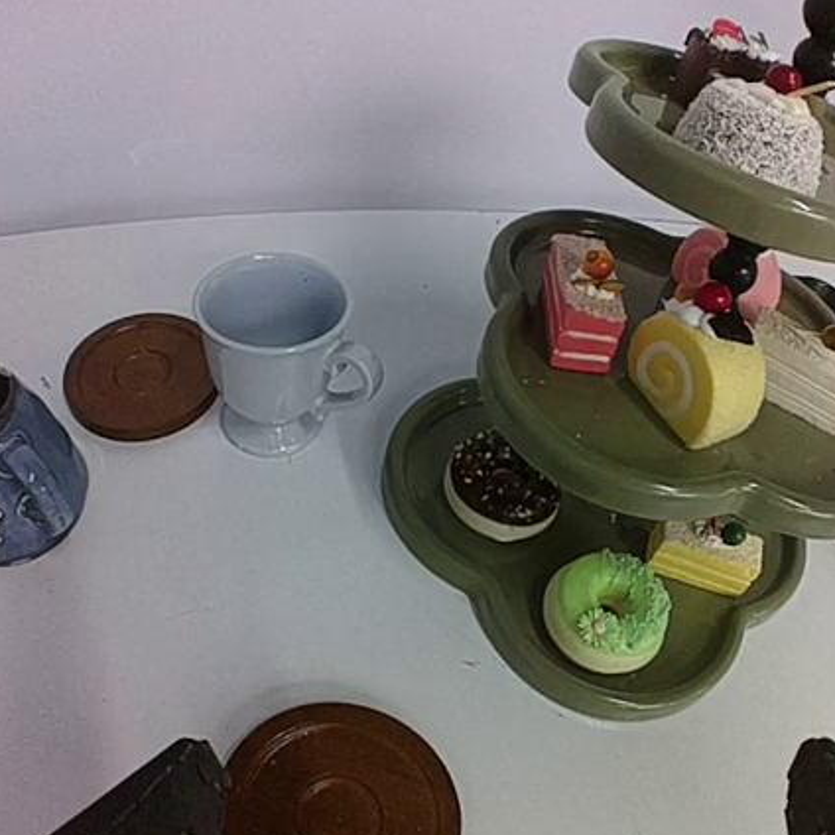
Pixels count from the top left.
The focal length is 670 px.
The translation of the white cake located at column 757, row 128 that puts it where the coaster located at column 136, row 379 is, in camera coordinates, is 32.0 centimeters left, 6.1 centimeters down and 19.5 centimeters forward.
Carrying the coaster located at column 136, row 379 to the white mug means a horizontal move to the right in the frame.
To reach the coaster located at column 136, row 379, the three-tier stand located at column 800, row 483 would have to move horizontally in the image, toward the left.
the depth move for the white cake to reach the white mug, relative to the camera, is farther
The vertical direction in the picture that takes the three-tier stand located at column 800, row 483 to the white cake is up.
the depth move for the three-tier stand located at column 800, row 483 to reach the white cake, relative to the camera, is closer
